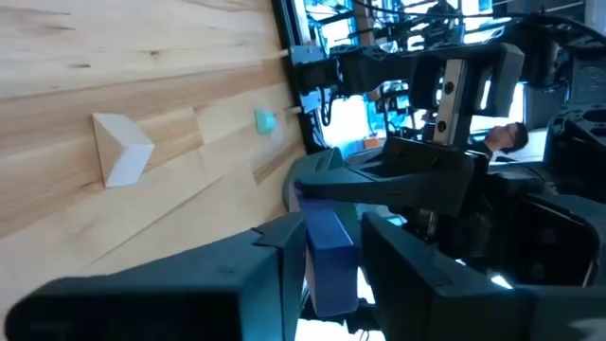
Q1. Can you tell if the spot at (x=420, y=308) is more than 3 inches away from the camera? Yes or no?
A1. No.

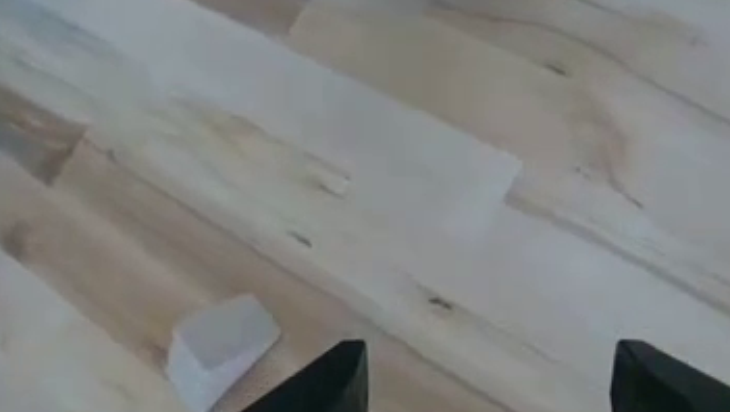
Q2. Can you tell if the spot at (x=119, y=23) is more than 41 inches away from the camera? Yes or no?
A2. No.

